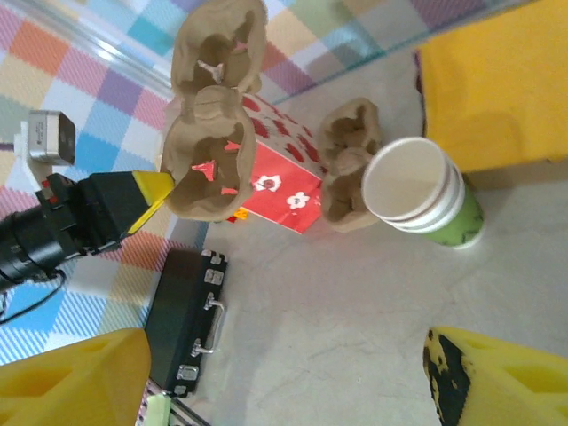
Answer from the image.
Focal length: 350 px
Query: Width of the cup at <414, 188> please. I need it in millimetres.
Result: 84
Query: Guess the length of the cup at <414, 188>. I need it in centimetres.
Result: 13.2
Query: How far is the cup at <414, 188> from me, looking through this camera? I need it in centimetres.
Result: 32.7
